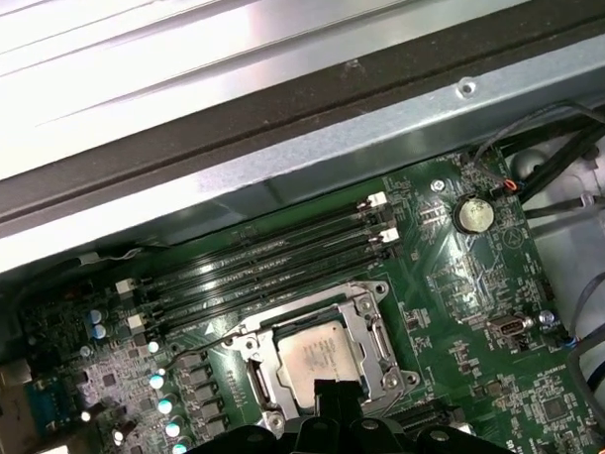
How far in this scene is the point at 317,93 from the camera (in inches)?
3.26

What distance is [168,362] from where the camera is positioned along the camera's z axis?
9.04 inches

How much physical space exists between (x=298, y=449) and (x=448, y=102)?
8.9cm

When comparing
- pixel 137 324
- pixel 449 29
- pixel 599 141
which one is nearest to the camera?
pixel 449 29

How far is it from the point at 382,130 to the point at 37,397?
0.808 ft

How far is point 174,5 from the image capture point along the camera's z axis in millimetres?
260

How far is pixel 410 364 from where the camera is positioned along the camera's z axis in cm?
22.8

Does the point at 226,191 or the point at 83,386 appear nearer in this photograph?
the point at 226,191

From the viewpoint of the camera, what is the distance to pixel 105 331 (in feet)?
0.732

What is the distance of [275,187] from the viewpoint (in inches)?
6.46

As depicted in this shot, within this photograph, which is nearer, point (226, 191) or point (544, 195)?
point (226, 191)

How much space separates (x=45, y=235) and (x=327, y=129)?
0.214ft

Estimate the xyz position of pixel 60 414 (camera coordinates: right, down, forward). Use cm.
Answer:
(-14.0, 10.9, 22.5)

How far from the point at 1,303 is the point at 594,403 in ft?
1.044

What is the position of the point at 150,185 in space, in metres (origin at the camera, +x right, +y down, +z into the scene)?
(-0.033, -0.009, 0.084)

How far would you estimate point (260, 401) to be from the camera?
0.222 m

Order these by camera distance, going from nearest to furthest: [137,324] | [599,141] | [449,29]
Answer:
[449,29] → [137,324] → [599,141]

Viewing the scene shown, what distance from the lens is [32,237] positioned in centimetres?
8.5

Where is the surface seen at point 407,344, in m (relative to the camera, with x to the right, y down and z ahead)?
(0.062, 0.069, 0.228)

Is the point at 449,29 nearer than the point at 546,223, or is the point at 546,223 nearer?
the point at 449,29

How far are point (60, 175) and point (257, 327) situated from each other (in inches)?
6.38

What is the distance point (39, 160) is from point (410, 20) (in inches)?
10.10

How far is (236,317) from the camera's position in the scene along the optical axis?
0.230 meters
